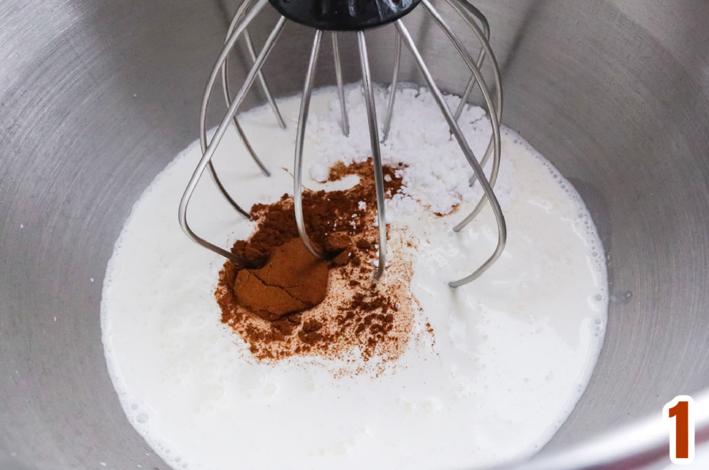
### Tell me if the brown spice @ [305, 291] would slide into a 10 cm opening without touching the sides. Write 1 for yes and 0 for no.
1

### From the camera, how far is the powdered sugar? In cm, please. Answer in a sentence.
From the viewpoint of this photo, the powdered sugar is 30.3 cm away.

### camera to the brown spice @ [305, 291] distance pls
In cm, please. Answer in a sentence.
The brown spice @ [305, 291] appears at a camera distance of 26.7 cm.

